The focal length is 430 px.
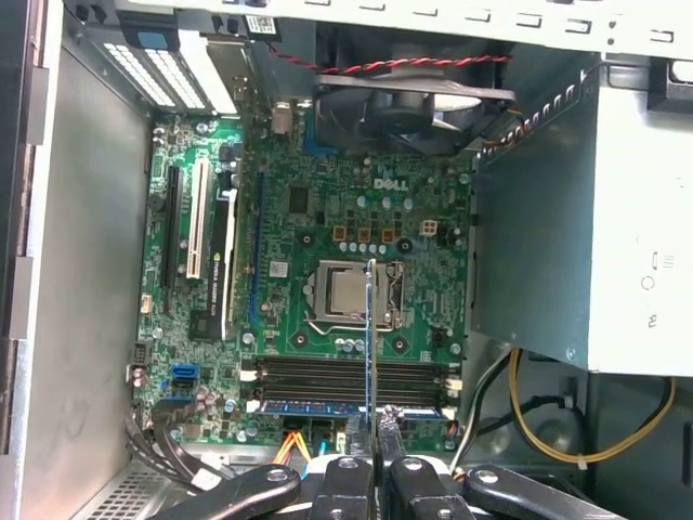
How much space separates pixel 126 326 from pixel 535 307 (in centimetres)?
26.9

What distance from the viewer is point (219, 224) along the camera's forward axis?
25.4cm

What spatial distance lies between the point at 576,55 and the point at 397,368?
22.5 centimetres

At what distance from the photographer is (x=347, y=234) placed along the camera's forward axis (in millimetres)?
326

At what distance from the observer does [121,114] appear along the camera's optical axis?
278 millimetres

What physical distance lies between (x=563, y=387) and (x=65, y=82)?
393 millimetres

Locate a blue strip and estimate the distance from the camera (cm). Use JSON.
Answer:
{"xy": [314, 408], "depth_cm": 30.2}

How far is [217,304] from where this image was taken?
0.250 metres

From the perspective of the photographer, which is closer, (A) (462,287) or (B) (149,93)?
(B) (149,93)

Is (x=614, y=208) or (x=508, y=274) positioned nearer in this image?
(x=614, y=208)

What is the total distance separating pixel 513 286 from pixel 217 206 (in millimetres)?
190

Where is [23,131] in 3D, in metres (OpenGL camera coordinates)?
(-0.126, 0.052, -0.166)

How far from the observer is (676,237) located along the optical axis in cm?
19.4

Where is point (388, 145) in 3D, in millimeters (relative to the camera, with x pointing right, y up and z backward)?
(28, 78, -279)

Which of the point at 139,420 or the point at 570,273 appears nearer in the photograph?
the point at 570,273

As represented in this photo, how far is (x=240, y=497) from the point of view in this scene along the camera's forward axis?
0.098 metres

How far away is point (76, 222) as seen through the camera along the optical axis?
0.774ft

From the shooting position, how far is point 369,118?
23.1 cm
